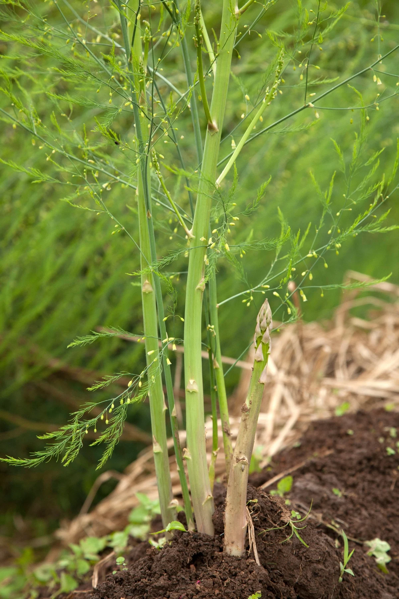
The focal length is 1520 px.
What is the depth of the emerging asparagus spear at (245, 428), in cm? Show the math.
Edges: (263, 303), (231, 556)
Actual size ≈ 21.0 cm
Apparent size = √((263 − 231)² + (556 − 303)²) = 255 px
Distance from the camera = focal length × actual size / apparent size = 1520 × 21.0 / 255 = 125.2 cm
